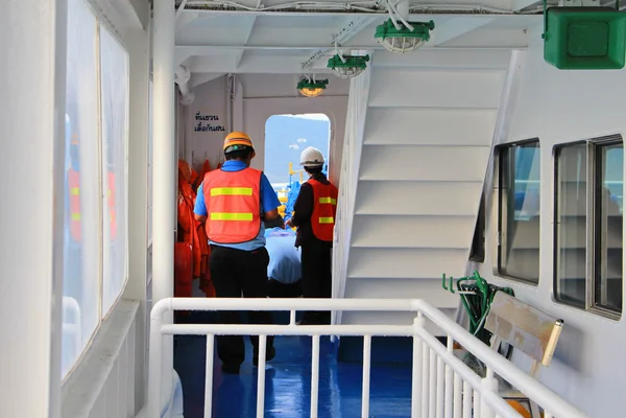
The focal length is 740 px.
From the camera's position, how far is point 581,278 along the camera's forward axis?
4.80m

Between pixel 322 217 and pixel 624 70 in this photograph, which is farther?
pixel 322 217

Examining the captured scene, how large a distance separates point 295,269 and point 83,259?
266 inches

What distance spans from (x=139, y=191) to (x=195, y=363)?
3614 millimetres

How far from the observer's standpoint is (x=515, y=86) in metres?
5.85

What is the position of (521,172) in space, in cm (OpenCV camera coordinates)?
(166, -29, 592)

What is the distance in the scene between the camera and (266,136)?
10352 mm

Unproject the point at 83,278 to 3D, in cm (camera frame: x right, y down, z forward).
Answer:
(-73, 22, 238)

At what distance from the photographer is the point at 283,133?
11023mm

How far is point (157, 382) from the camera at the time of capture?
3.32m

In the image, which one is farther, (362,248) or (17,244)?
(362,248)

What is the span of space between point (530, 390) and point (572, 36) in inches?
80.9

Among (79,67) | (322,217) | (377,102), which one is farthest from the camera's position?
(322,217)

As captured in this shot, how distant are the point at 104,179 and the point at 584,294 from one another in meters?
3.19

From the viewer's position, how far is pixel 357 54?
231 inches

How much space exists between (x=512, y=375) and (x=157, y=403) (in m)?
1.82

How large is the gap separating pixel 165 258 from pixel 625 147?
2.57 metres

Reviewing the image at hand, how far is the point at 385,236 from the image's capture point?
6566 mm

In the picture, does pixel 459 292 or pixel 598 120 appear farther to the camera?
pixel 459 292

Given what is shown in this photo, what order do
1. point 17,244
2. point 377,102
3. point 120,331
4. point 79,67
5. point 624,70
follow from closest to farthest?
point 17,244
point 79,67
point 120,331
point 624,70
point 377,102

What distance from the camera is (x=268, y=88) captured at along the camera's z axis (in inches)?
405

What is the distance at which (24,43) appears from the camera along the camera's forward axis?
1.45 meters

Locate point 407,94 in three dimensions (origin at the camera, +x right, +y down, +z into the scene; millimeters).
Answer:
(743, -899, 5852)
